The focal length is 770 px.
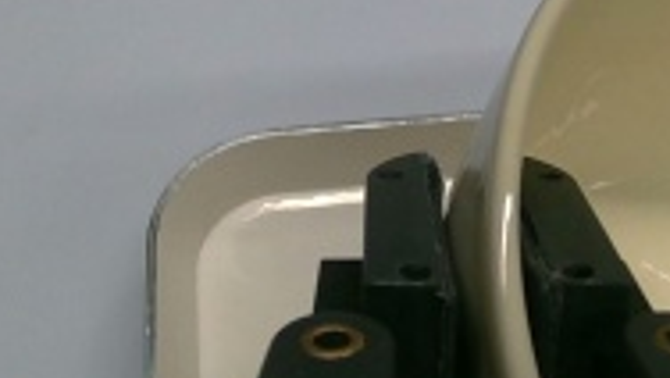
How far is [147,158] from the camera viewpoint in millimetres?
210

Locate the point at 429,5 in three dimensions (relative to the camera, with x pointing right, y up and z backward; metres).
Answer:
(0.031, 0.059, -0.247)

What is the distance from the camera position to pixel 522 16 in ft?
0.805

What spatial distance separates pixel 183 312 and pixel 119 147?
59 mm

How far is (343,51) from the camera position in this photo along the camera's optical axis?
23.5 centimetres

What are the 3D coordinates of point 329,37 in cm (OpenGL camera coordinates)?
(-0.1, 4.7, -23.8)

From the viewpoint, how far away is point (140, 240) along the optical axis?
195mm

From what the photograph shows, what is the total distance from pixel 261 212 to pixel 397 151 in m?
0.038

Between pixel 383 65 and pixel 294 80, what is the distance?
1.08 inches

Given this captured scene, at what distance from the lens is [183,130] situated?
0.216m

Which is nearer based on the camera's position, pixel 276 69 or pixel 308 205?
pixel 308 205

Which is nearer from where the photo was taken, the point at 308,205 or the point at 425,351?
the point at 425,351

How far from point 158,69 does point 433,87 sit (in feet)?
0.264

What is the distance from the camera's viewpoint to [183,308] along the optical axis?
17.6cm

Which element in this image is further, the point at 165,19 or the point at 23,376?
the point at 165,19

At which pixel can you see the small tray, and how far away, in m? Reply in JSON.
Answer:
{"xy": [236, 265], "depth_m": 0.190}

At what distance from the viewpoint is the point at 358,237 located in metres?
0.196

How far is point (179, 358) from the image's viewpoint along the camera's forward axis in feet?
0.550
